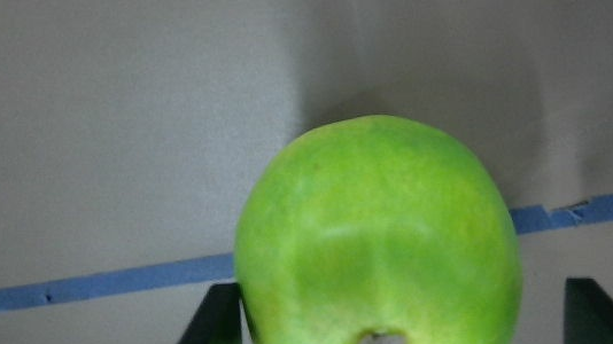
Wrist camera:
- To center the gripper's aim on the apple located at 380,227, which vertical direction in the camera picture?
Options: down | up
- up
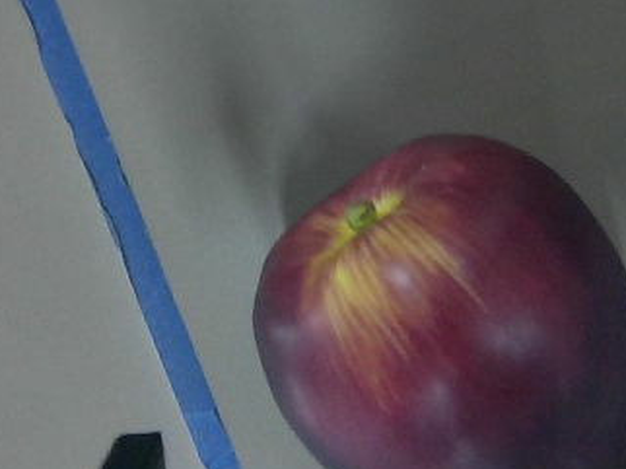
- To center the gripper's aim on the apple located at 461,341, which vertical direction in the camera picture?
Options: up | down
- up
